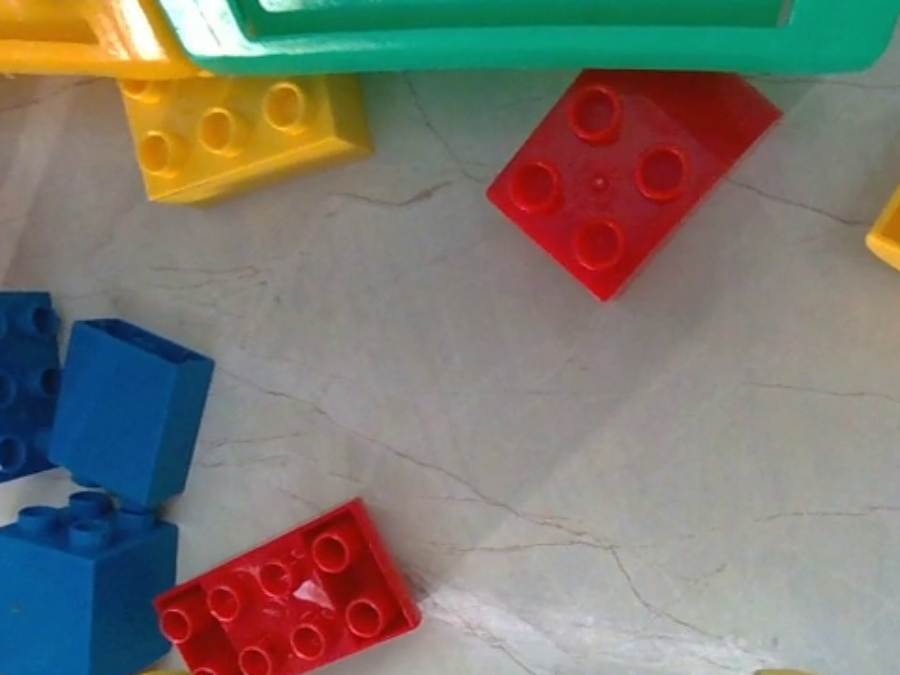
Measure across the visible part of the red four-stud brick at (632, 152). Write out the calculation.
Actual span: about 3.1 cm
Opposite edges: (565, 92), (693, 208)
Apparent span = sqrt((693 - 565)^2 + (208 - 92)^2) = 173 px
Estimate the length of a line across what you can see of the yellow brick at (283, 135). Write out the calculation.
Actual span: about 5.0 cm
Opposite edges: (135, 143), (367, 131)
Apparent span = sqrt((367 - 135)^2 + (143 - 131)^2) = 232 px
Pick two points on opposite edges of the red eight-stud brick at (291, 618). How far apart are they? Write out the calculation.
Actual span: about 3.2 cm
Opposite edges: (257, 548), (316, 670)
Apparent span = sqrt((316 - 257)^2 + (670 - 548)^2) = 136 px
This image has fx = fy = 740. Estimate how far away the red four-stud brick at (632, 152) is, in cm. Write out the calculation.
Depth = focal length * actual span / apparent span = 740 * 3.1 / 173 = 13.3 cm
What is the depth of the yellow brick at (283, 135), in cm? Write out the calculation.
Depth = focal length * actual span / apparent span = 740 * 5.0 / 232 = 15.9 cm
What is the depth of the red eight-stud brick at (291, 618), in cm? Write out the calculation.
Depth = focal length * actual span / apparent span = 740 * 3.2 / 136 = 17.4 cm
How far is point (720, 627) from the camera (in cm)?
16.2
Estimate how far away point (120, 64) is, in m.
0.141
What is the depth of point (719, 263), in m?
0.149
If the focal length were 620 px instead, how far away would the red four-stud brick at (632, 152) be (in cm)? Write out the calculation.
Depth = focal length * actual span / apparent span = 620 * 3.1 / 173 = 11.1 cm
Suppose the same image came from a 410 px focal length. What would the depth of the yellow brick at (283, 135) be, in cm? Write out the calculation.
Depth = focal length * actual span / apparent span = 410 * 5.0 / 232 = 8.8 cm
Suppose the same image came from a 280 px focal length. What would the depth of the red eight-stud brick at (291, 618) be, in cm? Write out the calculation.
Depth = focal length * actual span / apparent span = 280 * 3.2 / 136 = 6.6 cm
